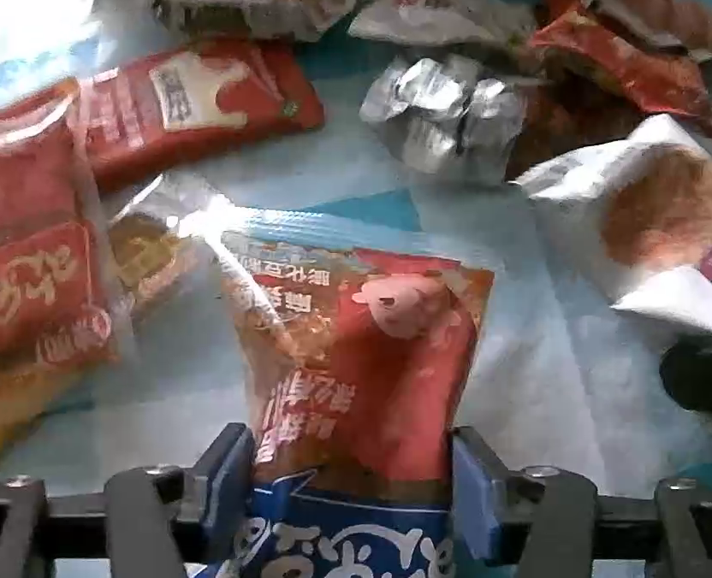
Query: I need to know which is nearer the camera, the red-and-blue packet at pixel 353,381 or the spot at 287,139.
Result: red-and-blue packet at pixel 353,381
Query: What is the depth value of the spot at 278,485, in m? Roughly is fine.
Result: 0.13
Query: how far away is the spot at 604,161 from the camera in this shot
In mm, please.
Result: 161
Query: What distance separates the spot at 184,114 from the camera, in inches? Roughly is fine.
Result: 8
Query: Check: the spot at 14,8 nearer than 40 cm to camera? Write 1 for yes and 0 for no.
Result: 1
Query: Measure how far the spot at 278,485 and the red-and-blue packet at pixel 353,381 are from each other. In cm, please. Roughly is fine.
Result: 3
